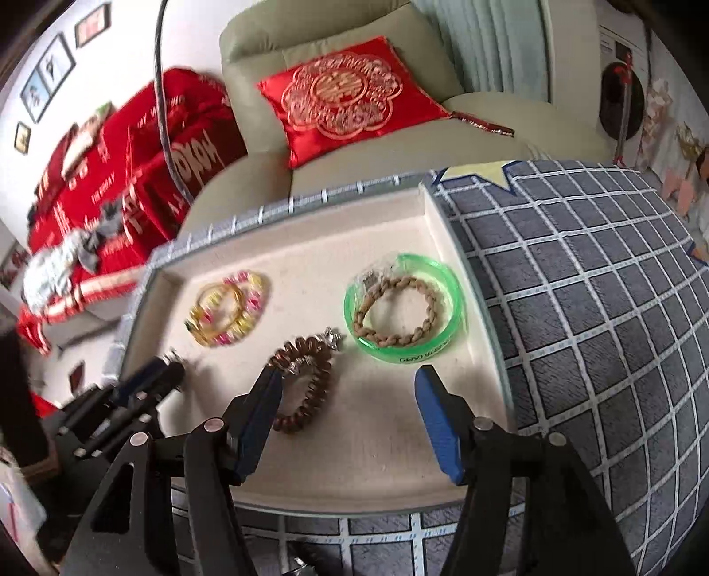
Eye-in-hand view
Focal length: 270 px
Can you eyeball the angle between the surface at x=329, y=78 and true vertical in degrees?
55 degrees
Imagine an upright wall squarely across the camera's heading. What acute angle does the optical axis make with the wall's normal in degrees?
51 degrees
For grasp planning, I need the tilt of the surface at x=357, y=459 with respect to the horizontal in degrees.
2 degrees
